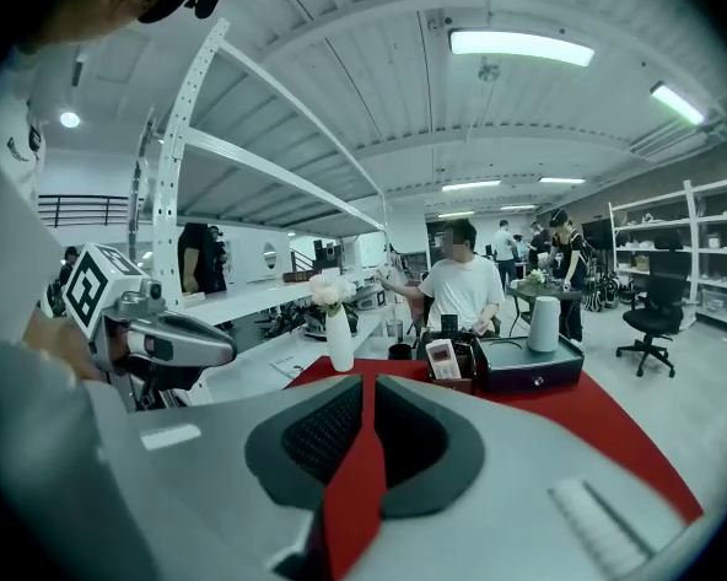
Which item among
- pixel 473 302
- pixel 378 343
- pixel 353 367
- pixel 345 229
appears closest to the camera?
pixel 353 367

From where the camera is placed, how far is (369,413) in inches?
14.33

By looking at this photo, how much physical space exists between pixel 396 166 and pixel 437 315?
312.1 cm

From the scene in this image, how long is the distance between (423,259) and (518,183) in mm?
3115

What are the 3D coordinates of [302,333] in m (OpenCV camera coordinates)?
(-0.418, 0.296, 1.237)

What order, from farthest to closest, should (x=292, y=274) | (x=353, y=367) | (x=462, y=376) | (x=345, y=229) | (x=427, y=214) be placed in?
1. (x=427, y=214)
2. (x=345, y=229)
3. (x=292, y=274)
4. (x=353, y=367)
5. (x=462, y=376)

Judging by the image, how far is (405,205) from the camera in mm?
4902

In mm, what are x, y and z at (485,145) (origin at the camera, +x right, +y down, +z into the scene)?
(1986, -2372, 2217)

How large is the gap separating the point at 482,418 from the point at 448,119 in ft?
10.028

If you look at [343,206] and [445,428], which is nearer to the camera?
[445,428]

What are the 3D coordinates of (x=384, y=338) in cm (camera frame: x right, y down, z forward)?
(26.1, 58.9, 223.9)

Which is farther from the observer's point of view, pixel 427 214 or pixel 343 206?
pixel 427 214

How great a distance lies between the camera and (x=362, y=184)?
164.6 centimetres

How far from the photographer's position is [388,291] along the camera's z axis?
6.994 ft

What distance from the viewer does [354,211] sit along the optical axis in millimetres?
1165

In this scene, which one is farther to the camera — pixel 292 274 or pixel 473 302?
pixel 473 302

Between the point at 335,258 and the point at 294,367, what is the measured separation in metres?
0.562

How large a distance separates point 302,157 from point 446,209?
15.676ft

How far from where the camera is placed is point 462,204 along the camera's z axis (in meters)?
4.522

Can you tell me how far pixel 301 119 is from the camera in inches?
28.19

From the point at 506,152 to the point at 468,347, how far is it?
3946 millimetres

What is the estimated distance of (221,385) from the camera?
0.629 metres

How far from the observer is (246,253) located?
3.808 metres
